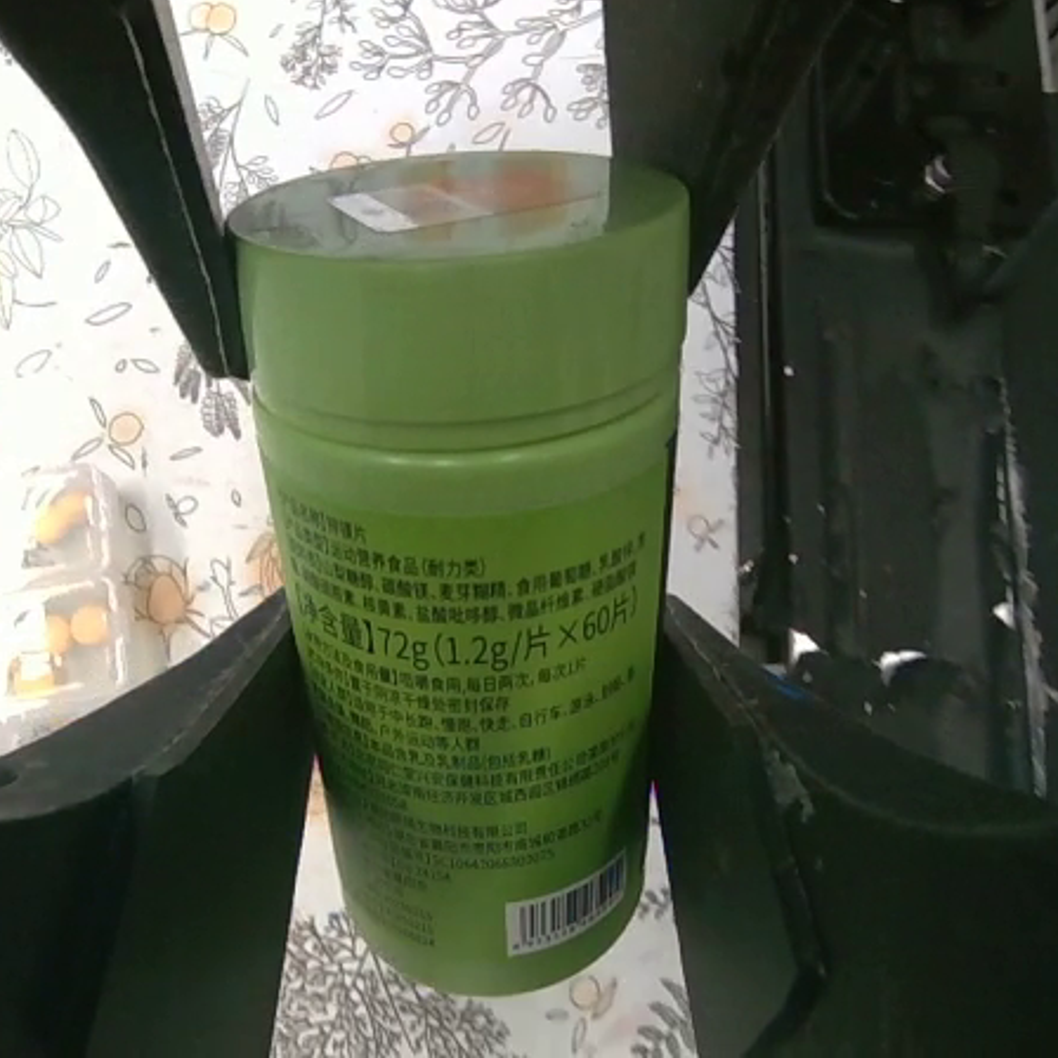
Q: How long would the green pill bottle be if I held it up to a ruler? No need to be exact. Tell me briefly.
A: That's around 11 cm.
Q: How wide does the green pill bottle measure? No need to be exact. Tell me briefly.
A: I'd estimate 4 cm.
